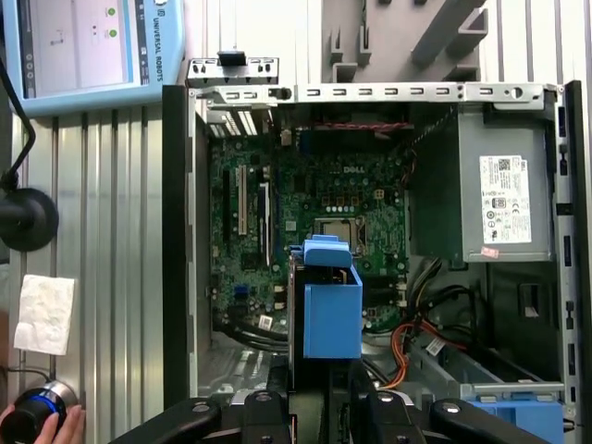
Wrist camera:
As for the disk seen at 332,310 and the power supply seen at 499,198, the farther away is the power supply.
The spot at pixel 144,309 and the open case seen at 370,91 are 37.7 centimeters apart.
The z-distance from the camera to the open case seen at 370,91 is 30.9 centimeters.
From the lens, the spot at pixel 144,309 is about 47.1 centimeters away.
